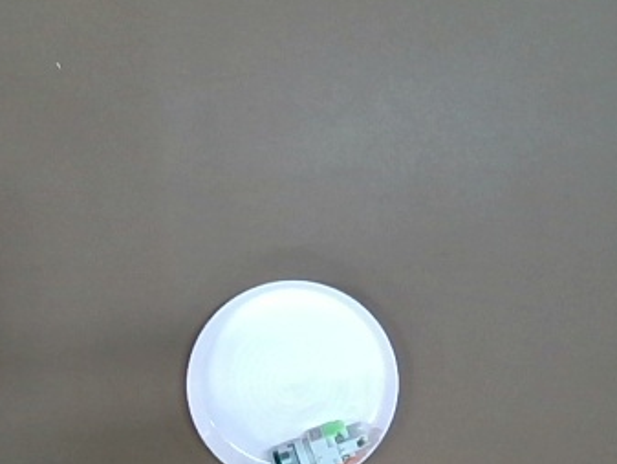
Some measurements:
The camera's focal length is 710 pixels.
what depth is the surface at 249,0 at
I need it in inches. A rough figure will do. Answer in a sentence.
The surface at 249,0 sits about 24 inches away.
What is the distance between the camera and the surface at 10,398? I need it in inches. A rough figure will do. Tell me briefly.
About 24 inches.
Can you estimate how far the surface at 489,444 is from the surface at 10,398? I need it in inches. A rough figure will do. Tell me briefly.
Around 17 inches.
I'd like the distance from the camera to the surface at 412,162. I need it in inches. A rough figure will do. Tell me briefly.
25 inches, roughly.
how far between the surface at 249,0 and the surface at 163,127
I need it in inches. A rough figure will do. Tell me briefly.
5 inches
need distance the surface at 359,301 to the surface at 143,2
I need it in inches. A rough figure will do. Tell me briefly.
Estimated: 12 inches.
